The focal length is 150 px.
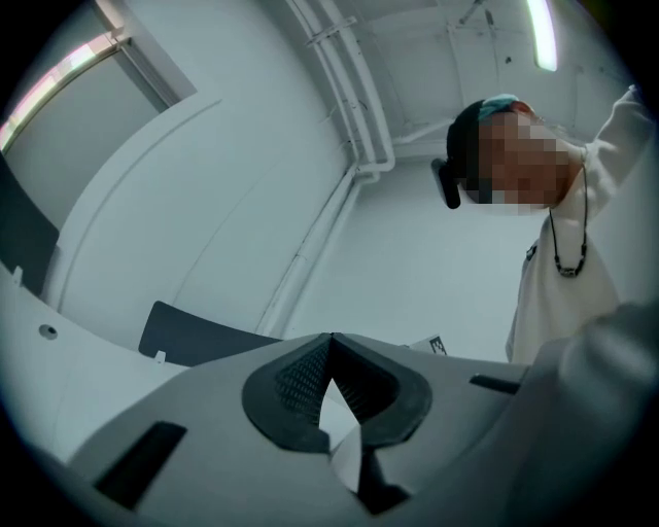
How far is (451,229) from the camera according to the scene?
41.62 inches

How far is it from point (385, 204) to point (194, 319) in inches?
65.99

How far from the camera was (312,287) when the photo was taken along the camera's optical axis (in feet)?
3.977

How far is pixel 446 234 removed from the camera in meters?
1.056

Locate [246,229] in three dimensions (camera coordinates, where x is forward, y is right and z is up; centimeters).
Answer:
(77.1, -44.9, 16.6)

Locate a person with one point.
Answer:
(562, 278)

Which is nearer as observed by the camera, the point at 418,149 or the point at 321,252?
the point at 321,252

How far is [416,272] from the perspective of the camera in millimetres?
1010

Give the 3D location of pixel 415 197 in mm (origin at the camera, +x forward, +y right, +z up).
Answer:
(1367, 851, 624)

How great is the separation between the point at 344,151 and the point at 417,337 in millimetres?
1783

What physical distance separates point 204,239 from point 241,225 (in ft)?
0.665

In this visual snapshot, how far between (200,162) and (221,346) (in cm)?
85.2

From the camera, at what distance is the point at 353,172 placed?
4.942 feet

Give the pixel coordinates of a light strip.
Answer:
(544,31)

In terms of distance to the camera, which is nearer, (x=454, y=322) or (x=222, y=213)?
(x=222, y=213)

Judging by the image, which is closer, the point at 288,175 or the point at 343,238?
the point at 288,175

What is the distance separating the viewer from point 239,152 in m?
0.646

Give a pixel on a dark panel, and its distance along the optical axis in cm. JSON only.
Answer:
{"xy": [201, 331], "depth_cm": 50.6}

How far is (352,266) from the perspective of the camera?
1230 millimetres

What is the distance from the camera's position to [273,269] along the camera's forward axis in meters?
0.954
